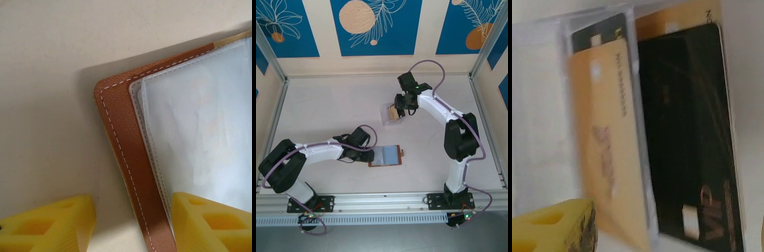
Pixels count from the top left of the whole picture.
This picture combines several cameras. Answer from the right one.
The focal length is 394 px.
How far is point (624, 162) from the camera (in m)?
0.158
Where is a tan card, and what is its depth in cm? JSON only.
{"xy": [608, 139], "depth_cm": 16.5}
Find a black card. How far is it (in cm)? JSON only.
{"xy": [691, 129], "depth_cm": 14.7}
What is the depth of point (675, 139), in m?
0.152
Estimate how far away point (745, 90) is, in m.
0.201
